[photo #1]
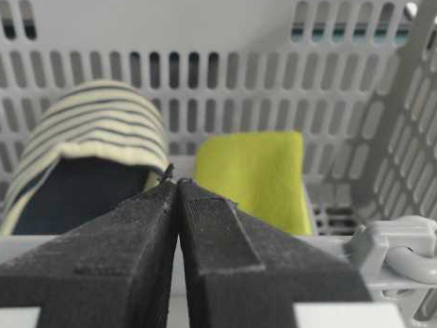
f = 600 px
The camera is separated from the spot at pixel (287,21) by 41.2 cm.
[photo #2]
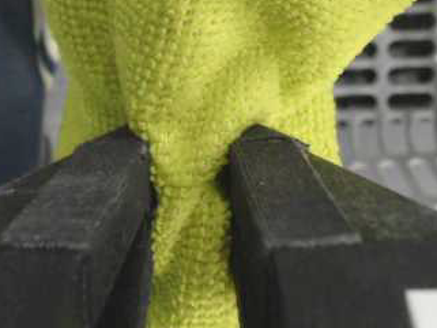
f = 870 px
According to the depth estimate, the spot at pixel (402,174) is 34.3 cm from the camera.
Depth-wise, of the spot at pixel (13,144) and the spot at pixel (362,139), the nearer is the spot at pixel (13,144).
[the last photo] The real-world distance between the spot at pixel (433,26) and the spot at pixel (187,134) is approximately 22.9 cm.
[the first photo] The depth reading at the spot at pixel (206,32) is 41.4 cm.
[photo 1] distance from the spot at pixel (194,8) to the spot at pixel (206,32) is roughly 2.0 cm
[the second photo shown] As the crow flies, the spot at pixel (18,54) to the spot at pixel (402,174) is 15.4 cm.
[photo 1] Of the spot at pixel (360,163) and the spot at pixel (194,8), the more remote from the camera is the spot at pixel (360,163).
